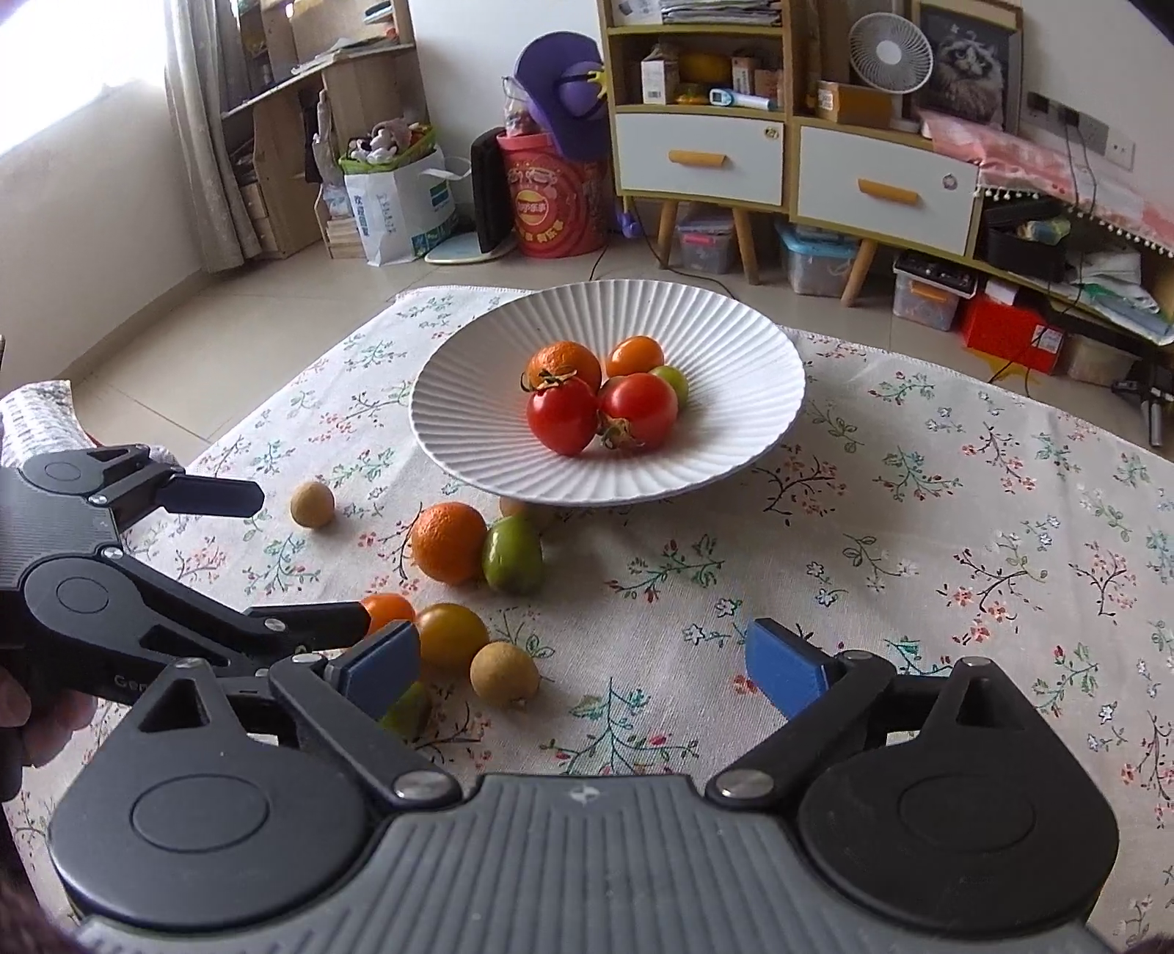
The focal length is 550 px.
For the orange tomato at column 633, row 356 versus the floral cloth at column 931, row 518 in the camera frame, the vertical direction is up.
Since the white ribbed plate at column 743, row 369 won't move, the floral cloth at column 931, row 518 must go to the left in the image to meet it.
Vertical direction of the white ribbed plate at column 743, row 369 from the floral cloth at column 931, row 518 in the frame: up
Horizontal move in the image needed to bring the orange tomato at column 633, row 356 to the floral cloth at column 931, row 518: right.
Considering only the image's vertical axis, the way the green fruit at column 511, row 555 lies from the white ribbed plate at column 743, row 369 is down.
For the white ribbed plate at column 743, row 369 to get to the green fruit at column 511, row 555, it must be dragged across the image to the left.
